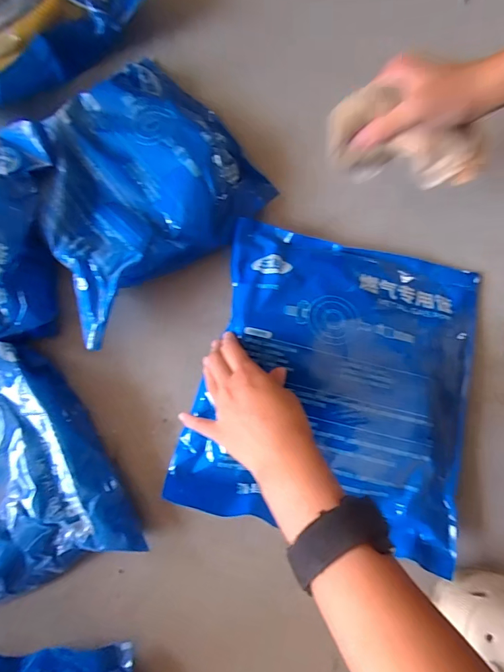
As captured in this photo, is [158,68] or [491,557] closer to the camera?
[491,557]

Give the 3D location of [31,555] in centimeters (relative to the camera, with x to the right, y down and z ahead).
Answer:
(-20.0, 19.8, 35.6)

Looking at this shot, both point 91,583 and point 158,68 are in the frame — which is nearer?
point 91,583

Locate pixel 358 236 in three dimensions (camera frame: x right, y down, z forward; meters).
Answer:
(0.123, -0.115, 0.454)

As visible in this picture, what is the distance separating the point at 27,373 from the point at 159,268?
0.16m

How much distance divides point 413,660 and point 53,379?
0.37m

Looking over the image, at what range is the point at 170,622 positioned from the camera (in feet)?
1.25

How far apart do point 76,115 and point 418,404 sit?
0.47m

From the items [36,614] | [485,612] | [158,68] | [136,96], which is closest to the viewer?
[485,612]

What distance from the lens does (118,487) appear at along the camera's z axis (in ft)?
1.27

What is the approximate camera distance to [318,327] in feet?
1.27

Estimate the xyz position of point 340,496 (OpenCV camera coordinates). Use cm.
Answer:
(5.3, 9.7, 23.6)

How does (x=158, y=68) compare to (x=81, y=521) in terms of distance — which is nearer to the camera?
(x=81, y=521)

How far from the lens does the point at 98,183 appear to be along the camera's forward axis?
42.2 centimetres

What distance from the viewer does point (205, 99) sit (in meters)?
0.49

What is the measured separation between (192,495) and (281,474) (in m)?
0.13

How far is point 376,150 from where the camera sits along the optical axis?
0.35 metres

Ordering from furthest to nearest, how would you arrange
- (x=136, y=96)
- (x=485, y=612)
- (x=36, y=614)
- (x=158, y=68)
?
(x=158, y=68) > (x=136, y=96) > (x=36, y=614) > (x=485, y=612)

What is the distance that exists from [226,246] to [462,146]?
0.24 m

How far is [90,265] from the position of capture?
15.25 inches

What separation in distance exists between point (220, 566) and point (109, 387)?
0.21 meters

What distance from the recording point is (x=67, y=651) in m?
0.36

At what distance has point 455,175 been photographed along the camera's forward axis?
1.153 feet
